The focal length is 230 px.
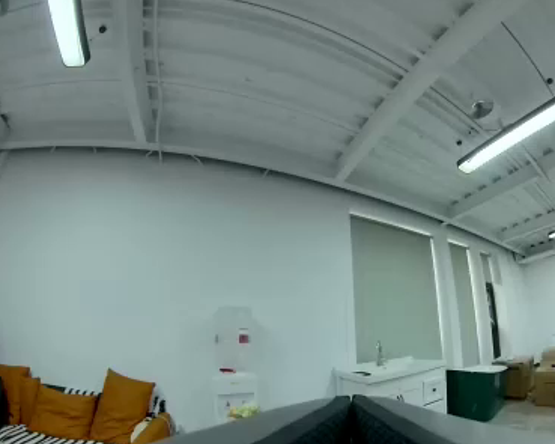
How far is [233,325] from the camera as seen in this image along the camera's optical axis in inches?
59.22

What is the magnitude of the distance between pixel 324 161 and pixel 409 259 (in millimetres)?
1617

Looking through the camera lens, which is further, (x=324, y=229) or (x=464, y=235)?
(x=464, y=235)

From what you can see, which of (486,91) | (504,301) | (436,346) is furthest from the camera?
(504,301)

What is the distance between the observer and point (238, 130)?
225.1 centimetres

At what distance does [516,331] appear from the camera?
94.03 inches

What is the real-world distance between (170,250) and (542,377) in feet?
13.575

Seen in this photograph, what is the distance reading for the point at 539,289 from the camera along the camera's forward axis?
2594mm

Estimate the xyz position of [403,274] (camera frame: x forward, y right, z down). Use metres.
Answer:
(2.414, 1.514, 0.597)

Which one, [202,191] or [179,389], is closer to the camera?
[179,389]

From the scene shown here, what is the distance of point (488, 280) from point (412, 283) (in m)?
2.246

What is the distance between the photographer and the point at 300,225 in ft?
7.489

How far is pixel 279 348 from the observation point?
170.7 cm

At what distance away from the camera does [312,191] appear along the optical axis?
250.2 centimetres

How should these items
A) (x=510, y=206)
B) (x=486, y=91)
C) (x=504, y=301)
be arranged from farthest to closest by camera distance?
(x=504, y=301)
(x=510, y=206)
(x=486, y=91)

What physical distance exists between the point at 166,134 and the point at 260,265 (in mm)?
1523

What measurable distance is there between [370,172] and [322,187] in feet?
1.897

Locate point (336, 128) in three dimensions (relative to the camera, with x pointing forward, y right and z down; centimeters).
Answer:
(208.6, 49.8, -88.1)

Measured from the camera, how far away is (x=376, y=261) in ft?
7.858

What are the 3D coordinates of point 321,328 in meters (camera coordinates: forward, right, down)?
(1.846, 0.355, 0.942)

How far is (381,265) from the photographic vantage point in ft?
7.836

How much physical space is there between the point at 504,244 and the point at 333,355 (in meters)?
4.208
